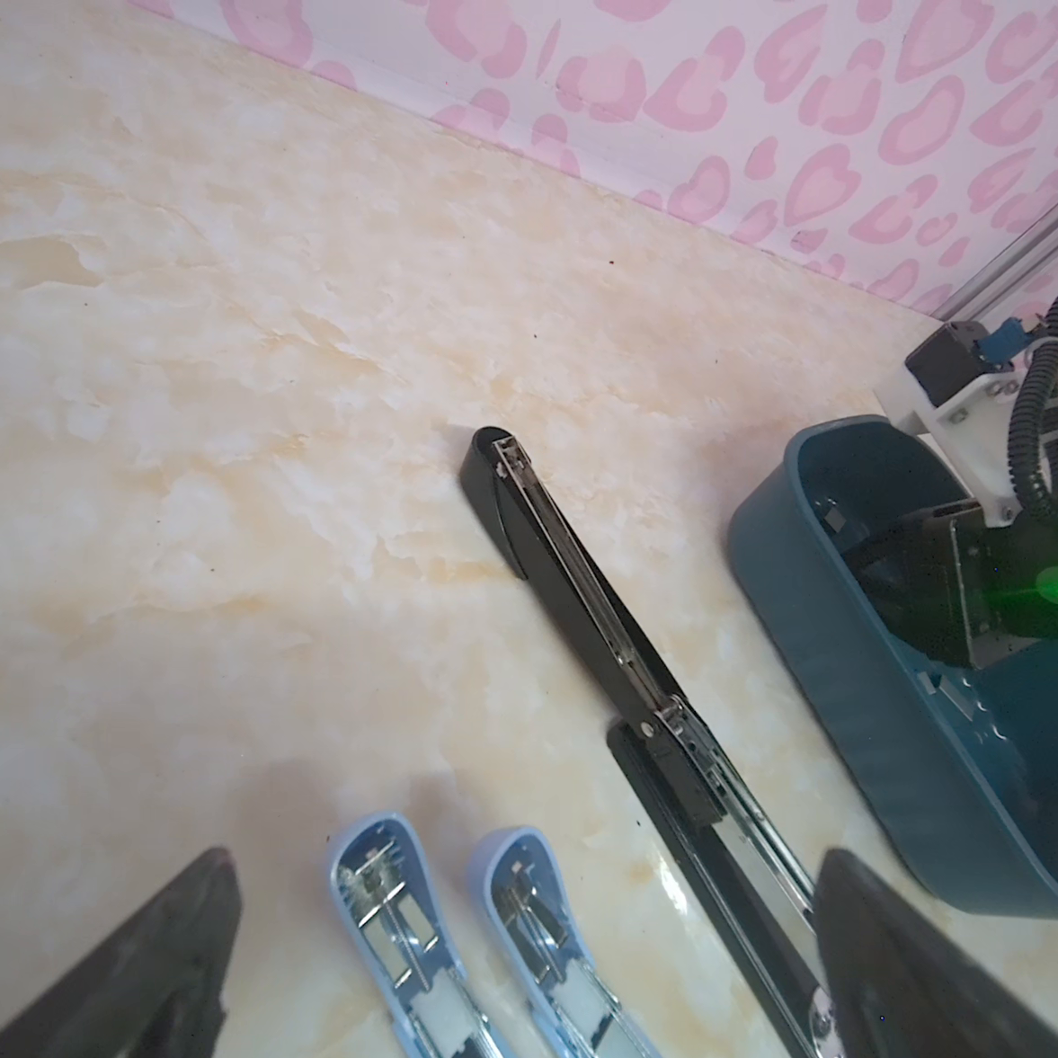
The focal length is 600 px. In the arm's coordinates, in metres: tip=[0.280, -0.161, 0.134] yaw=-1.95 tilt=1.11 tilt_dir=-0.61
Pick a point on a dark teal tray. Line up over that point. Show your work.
Dark teal tray: at (1055, 777)
Going straight down, the gripper lands at: (359, 930)
Error right in the image ≈ 0.382 m
Error up in the image ≈ 0.075 m
Image right, in the arm's axes = (cos(yaw), sin(yaw)) = (cos(-1.95), sin(-1.95)) = (-0.370, -0.929)
Image up, in the arm's axes = (-sin(yaw), cos(yaw)) = (0.929, -0.370)
Move = error right × image right + error up × image up = 0.382 × (-0.370, -0.929) + 0.075 × (0.929, -0.370) = (-0.072, -0.383) m
Goal = tip + move = (0.280, -0.161) + (-0.072, -0.383) = (0.208, -0.544) m
Distance to move = √((-0.072)² + (-0.383)²) = 0.390 m
Already lined up (within 0.02 m)? 0.390 ≥ 0.02, so no
